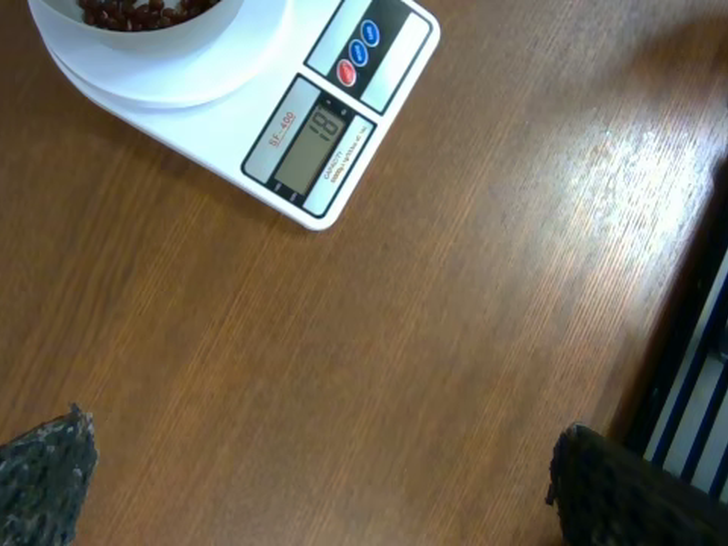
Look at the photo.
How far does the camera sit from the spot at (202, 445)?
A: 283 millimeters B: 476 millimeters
A
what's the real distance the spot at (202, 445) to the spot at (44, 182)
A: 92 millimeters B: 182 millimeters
B
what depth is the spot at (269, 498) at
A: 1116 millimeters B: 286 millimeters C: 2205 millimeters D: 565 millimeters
B
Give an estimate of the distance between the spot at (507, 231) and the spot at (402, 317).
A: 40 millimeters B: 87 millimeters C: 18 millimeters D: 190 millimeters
B
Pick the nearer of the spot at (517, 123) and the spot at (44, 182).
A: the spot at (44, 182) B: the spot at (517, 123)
A
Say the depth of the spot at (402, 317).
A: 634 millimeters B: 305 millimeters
B
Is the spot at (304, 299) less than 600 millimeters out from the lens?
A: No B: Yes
B
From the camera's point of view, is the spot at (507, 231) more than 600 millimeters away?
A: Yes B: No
B
